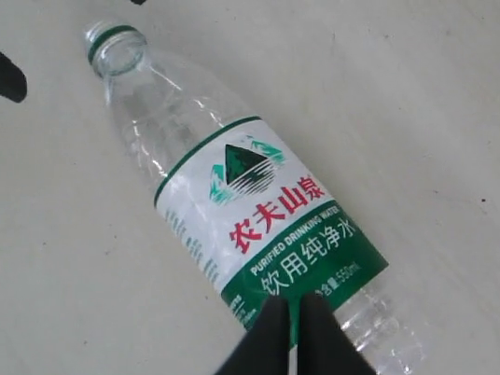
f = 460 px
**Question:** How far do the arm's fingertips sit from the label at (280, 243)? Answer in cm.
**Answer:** About 6.6 cm straight-line.

